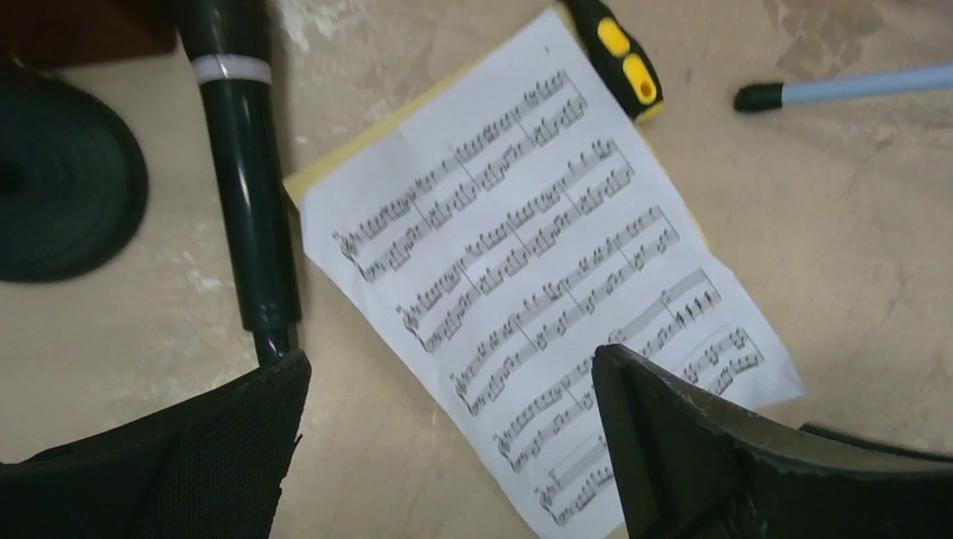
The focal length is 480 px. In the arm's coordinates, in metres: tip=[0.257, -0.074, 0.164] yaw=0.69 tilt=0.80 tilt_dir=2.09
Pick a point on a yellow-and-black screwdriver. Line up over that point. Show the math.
Yellow-and-black screwdriver: at (617, 53)
Going straight down, the gripper lands at: (427, 304)
Offset right in the image ≈ 0.109 m
Offset up in the image ≈ 0.150 m
Image right, in the arm's axes = (cos(yaw), sin(yaw)) = (cos(0.69), sin(0.69)) = (0.771, 0.637)
Image up, in the arm's axes = (-sin(yaw), cos(yaw)) = (-0.637, 0.771)
Move = offset right × image right + offset up × image up = 0.109 × (0.771, 0.637) + 0.150 × (-0.637, 0.771) = (-0.012, 0.185) m
Target = tip + move = (0.257, -0.074) + (-0.012, 0.185) = (0.245, 0.111) m
Distance to move = √((-0.012)² + 0.185²) = 0.185 m
Already lined up (within 0.02 m)? 0.185 ≥ 0.02, so no
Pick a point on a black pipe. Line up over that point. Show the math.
Black pipe: at (223, 25)
Going straight down, the gripper lands at: (427, 304)
Offset right in the image ≈ -0.103 m
Offset up in the image ≈ 0.144 m
Image right, in the arm's axes = (cos(yaw), sin(yaw)) = (cos(0.69), sin(0.69)) = (0.771, 0.637)
Image up, in the arm's axes = (-sin(yaw), cos(yaw)) = (-0.637, 0.771)
Move = offset right × image right + offset up × image up = -0.103 × (0.771, 0.637) + 0.144 × (-0.637, 0.771) = (-0.171, 0.045) m
Target = tip + move = (0.257, -0.074) + (-0.171, 0.045) = (0.086, -0.029) m
Distance to move = √((-0.171)² + 0.045²) = 0.177 m
Already lined up (within 0.02 m)? 0.177 ≥ 0.02, so no
